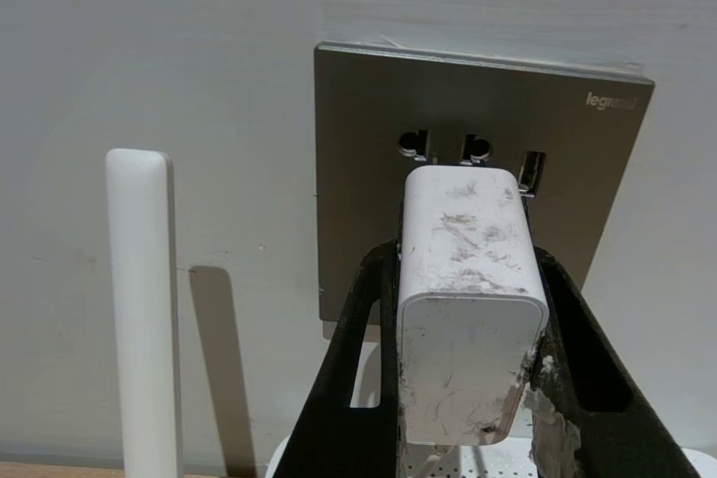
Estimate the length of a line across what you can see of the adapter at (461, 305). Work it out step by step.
Physical span ≈ 3.0 cm
Endpoints: (397, 305), (547, 305)
Apparent span = 547 - 397 = 150 px
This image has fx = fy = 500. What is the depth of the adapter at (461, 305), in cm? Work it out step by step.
Distance = focal length × physical span / apparent span = 500 × 3.0 / 150 = 10.0 cm
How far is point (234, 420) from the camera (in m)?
0.207
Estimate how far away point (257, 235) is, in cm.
16.1
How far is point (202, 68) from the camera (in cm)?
13.4
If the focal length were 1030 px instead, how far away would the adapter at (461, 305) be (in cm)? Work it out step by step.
Distance = focal length × physical span / apparent span = 1030 × 3.0 / 150 = 20.6 cm
